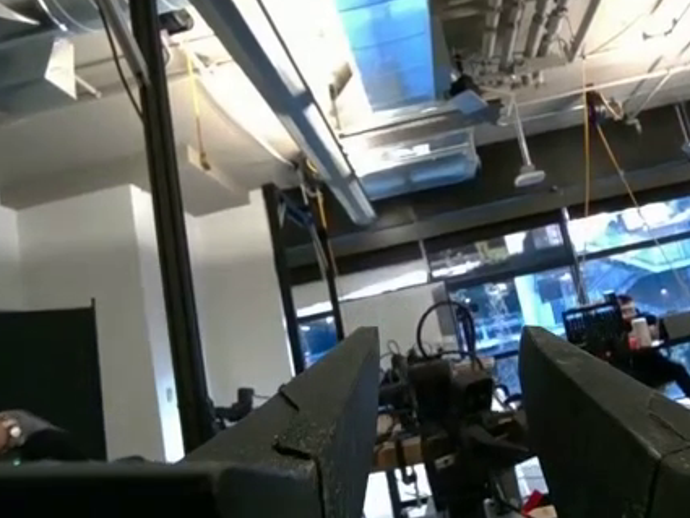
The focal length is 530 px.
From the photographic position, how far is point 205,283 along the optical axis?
13.961 feet

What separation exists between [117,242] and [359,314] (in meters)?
1.964

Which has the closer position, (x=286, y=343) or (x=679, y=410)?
(x=679, y=410)

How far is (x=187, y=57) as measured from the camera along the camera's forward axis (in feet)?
10.165

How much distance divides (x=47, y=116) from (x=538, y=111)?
3.410 metres

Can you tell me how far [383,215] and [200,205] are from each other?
1.562 meters

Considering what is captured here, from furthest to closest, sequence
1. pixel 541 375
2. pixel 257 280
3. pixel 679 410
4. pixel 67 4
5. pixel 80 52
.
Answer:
pixel 257 280 → pixel 80 52 → pixel 67 4 → pixel 541 375 → pixel 679 410

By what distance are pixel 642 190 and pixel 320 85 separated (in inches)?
114.69

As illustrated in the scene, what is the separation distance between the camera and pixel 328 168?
380.0cm

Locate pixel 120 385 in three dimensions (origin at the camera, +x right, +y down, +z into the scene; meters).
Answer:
(-1.477, 0.848, 3.712)

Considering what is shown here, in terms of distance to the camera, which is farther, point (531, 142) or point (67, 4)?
point (531, 142)

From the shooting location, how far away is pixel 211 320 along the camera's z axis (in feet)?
13.761

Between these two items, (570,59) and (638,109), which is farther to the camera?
(638,109)

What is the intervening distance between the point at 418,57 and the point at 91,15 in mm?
1641

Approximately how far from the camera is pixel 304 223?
14.125ft

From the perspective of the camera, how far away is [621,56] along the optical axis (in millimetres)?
3659

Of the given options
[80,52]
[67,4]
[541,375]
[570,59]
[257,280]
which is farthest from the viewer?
[257,280]

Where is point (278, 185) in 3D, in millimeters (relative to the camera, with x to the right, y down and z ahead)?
(-525, -595, 4425)

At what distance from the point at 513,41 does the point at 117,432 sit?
12.041ft

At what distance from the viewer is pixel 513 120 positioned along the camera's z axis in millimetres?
4297

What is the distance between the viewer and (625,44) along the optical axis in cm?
354.5

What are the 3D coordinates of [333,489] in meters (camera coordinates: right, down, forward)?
(-0.001, 0.030, 0.069)

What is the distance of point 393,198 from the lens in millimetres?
4820
